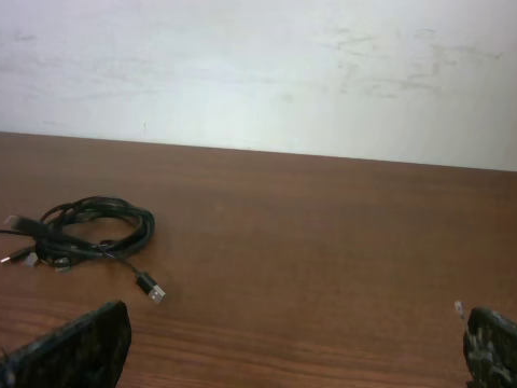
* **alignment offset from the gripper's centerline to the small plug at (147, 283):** 14.6cm left, then 14.3cm down
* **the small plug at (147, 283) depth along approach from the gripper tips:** 18.9cm
